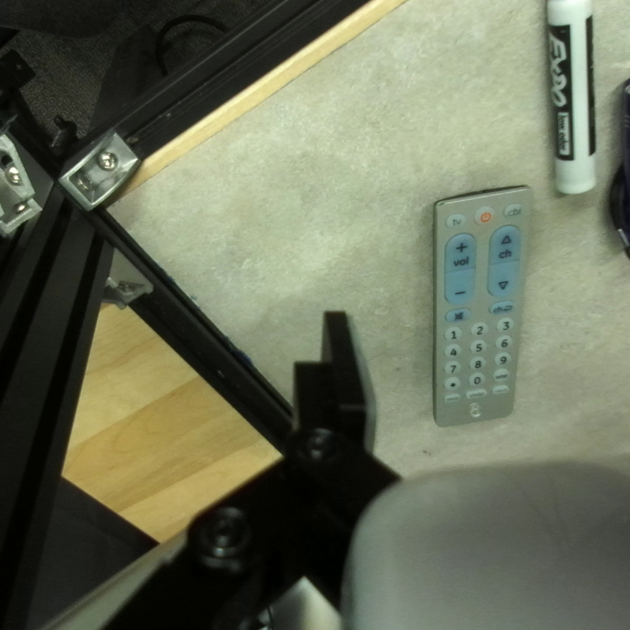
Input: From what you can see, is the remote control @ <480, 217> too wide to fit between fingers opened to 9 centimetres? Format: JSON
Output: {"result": false}
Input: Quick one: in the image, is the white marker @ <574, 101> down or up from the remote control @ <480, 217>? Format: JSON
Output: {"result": "up"}
